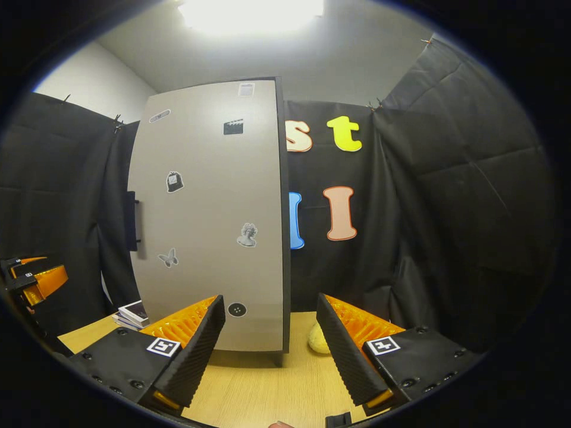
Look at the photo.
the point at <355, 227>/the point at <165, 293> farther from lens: point at <355, 227>
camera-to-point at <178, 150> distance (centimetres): 29.6
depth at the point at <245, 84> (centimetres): 32.7
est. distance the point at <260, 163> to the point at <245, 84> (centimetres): 23.4
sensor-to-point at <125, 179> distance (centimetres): 78.8
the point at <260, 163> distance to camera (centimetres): 32.0
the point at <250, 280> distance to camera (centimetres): 30.5
